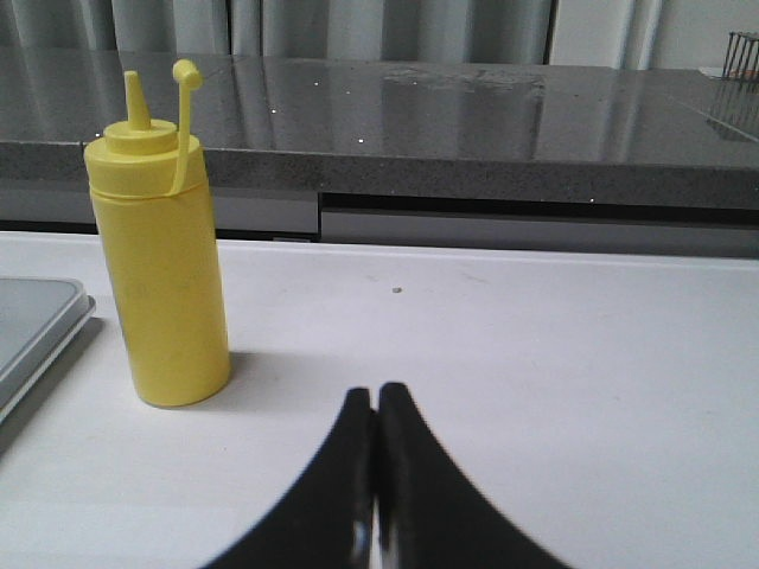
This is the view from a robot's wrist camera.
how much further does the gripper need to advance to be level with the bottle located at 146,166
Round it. 0.20 meters
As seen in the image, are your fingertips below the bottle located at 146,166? yes
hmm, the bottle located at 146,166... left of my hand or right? left
